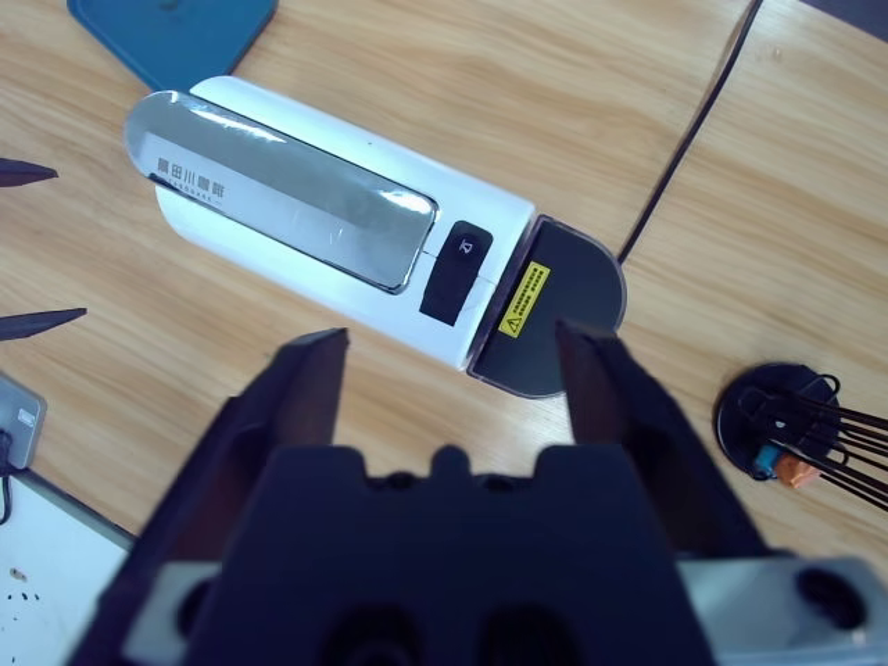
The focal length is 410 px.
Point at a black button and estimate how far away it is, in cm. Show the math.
Position in the image: (458, 264)
Endpoints: (434, 317), (475, 226)
Apparent size = sqrt((475 - 434)^2 + (317 - 226)^2) = 100 px
Actual size ≈ 4.7 cm
Depth = focal length * actual size / apparent size = 410 * 4.7 / 100 = 19.3 cm
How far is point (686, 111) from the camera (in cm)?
37.6
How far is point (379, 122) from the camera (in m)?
0.413
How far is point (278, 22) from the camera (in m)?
0.417
